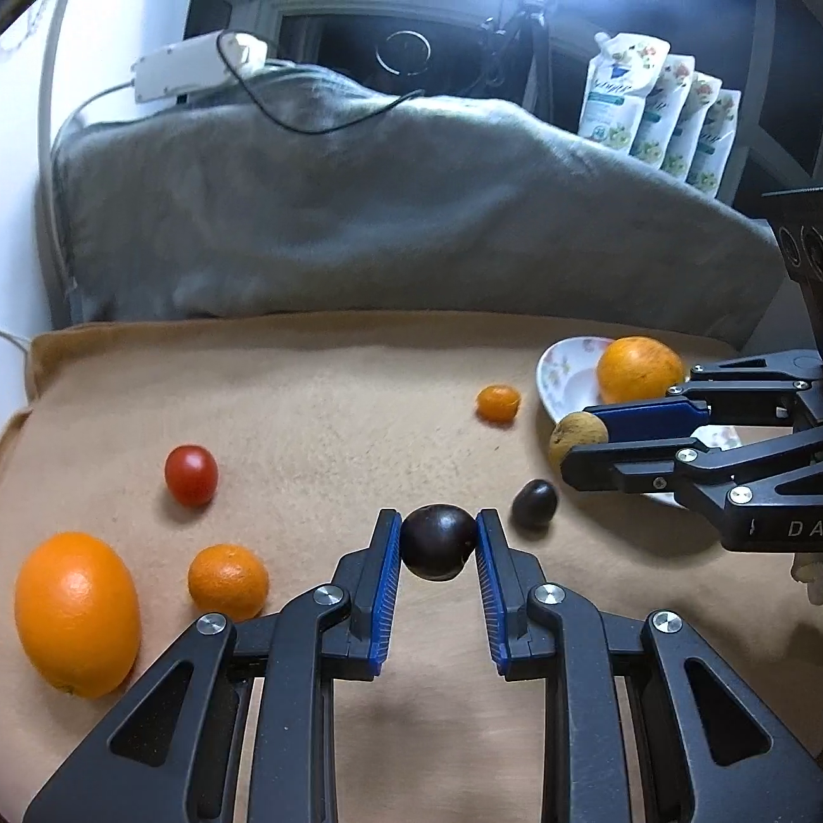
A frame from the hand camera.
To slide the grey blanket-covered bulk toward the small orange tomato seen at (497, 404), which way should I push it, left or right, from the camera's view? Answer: right
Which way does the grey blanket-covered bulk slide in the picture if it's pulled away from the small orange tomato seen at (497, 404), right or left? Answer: left
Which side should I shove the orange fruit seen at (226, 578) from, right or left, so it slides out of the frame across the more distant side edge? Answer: left
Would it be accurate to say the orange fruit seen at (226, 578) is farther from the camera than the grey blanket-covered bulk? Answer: no
